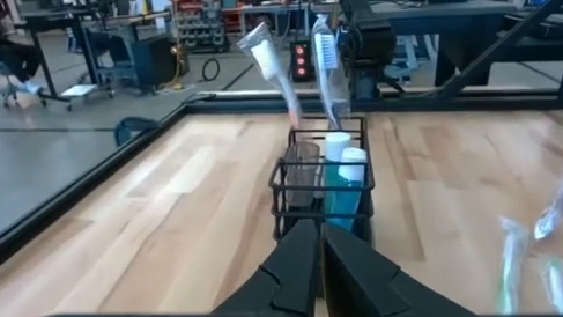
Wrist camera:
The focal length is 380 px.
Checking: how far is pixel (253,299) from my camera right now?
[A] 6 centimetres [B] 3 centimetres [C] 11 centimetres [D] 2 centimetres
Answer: A
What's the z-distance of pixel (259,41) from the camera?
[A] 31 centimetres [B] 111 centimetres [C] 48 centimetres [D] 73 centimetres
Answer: A
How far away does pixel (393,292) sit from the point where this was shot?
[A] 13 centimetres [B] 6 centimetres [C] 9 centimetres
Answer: B
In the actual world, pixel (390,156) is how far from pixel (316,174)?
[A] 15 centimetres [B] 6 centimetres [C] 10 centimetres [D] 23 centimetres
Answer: D
